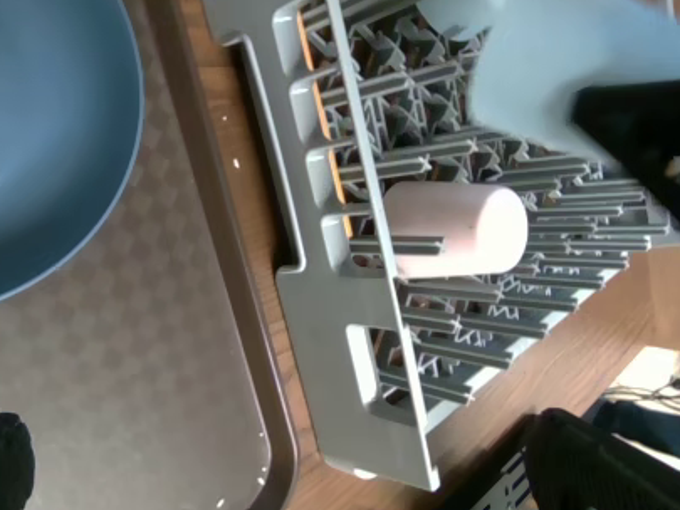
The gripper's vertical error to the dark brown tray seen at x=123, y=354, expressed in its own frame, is 0.120 metres down.
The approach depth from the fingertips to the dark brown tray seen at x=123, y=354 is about 0.182 metres.
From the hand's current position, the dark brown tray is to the left.
